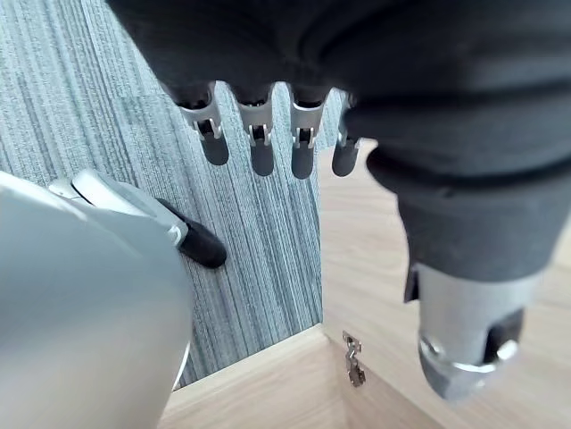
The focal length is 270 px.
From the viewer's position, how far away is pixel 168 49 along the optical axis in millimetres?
69

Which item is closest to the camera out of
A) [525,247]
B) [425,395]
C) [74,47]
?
[525,247]

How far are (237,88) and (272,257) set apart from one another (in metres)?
0.56

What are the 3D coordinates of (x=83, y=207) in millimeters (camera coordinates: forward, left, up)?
(147, 115, 8)

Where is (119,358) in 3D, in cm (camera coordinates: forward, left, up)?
(13.7, 8.9, -6.9)

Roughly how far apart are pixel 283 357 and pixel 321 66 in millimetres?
643

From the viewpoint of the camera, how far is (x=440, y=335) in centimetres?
8.2

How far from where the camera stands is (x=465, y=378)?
0.09 m

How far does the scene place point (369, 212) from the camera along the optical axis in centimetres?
46.2

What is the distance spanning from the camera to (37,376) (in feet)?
0.34

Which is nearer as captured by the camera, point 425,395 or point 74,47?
point 425,395

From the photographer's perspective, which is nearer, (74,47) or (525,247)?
(525,247)

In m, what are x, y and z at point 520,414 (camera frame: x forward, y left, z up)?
(0.275, -0.233, -0.198)

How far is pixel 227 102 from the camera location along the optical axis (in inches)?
23.24

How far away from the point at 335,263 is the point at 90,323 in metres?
0.49

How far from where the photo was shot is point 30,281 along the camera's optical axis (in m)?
0.11

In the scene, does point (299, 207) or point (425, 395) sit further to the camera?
point (299, 207)

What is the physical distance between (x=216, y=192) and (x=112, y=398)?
19.08 inches

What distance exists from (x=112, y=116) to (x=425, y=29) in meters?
0.61

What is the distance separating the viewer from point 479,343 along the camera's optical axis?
0.08 metres

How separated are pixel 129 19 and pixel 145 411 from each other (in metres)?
0.19

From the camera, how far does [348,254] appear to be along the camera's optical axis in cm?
53.1

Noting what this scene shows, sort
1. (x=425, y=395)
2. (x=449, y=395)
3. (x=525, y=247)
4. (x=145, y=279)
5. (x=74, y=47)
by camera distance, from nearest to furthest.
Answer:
(x=525, y=247) → (x=449, y=395) → (x=145, y=279) → (x=425, y=395) → (x=74, y=47)
